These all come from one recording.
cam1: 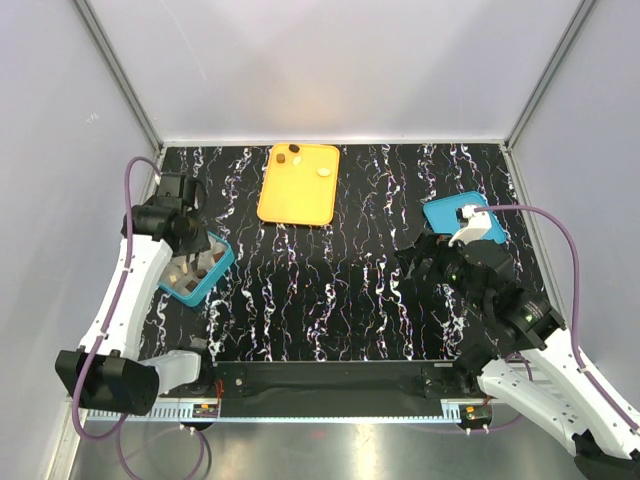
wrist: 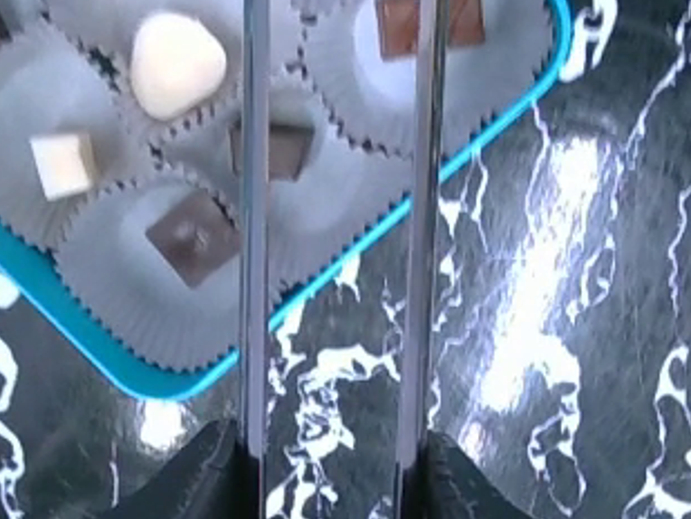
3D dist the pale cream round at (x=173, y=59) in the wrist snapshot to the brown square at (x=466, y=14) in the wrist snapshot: 97 mm
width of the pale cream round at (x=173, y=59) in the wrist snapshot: 32 mm
